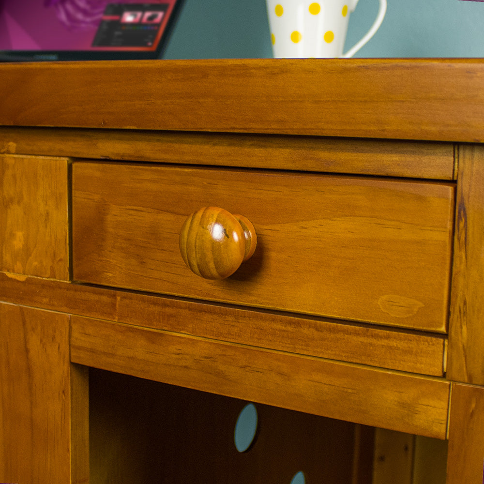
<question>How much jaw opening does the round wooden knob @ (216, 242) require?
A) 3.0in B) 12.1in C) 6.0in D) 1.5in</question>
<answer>D</answer>
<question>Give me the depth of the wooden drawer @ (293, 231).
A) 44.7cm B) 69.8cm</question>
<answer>A</answer>
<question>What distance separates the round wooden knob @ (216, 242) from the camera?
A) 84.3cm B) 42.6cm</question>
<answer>B</answer>
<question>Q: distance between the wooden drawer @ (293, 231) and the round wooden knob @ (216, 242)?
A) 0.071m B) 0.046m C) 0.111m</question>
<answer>B</answer>
